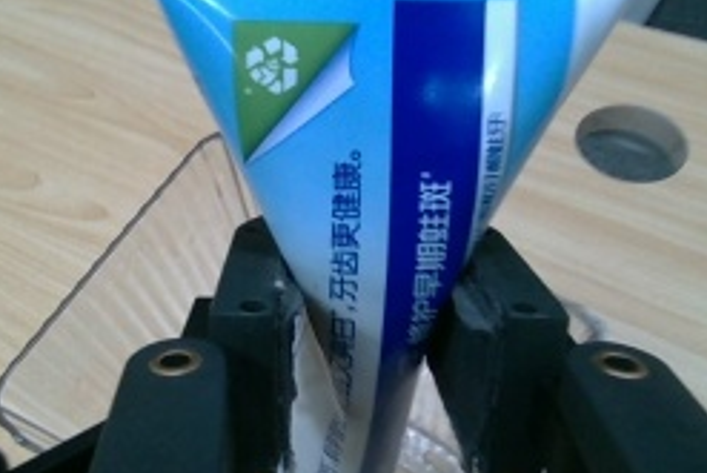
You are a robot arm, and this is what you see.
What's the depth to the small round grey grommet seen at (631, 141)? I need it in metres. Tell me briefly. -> Depth: 0.300 m.
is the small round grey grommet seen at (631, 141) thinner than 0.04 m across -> no
